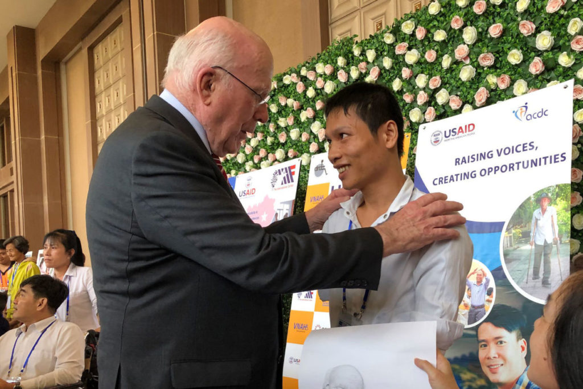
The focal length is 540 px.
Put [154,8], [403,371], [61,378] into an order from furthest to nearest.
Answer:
[154,8], [61,378], [403,371]

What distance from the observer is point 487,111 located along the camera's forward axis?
9.34 feet

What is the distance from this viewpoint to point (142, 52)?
25.2 ft

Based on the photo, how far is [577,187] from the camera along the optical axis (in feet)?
8.87

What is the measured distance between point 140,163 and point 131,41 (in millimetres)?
7881

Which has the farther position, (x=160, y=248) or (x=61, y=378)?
(x=61, y=378)

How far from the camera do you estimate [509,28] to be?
3066 mm

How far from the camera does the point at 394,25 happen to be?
12.4 feet

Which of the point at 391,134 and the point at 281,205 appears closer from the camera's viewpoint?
the point at 391,134

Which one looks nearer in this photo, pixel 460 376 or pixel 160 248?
pixel 160 248

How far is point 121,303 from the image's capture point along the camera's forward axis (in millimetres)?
1363

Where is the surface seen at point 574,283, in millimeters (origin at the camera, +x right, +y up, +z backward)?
(471, -148, -902)

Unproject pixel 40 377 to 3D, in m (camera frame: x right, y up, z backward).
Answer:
(-1.58, -1.15, -3.40)

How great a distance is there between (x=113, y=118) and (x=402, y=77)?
24.2 ft

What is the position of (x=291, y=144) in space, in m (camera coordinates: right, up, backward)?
(0.00, 0.46, -4.95)

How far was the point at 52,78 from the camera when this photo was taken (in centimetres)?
1220

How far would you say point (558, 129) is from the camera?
8.17ft

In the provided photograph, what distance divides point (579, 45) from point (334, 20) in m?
3.07

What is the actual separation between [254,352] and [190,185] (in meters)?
0.46

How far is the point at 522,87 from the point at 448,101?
1.67 ft

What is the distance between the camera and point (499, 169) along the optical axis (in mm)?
2729

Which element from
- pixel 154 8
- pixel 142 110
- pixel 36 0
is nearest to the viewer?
pixel 142 110

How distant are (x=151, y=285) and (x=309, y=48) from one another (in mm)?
4461
